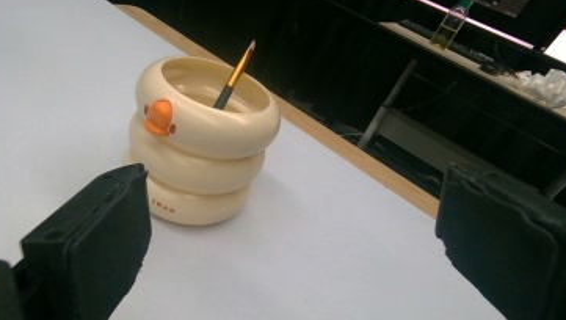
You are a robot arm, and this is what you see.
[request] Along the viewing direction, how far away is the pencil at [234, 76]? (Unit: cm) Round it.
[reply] 26 centimetres.
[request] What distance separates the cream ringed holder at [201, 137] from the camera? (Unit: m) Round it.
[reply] 0.20 metres.
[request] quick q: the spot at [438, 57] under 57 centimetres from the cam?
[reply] Nope.
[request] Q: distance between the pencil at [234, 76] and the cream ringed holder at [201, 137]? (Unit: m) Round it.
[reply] 0.08 metres.
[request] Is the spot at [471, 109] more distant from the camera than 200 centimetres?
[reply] Nope.
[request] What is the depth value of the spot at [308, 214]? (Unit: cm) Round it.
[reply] 33 centimetres.
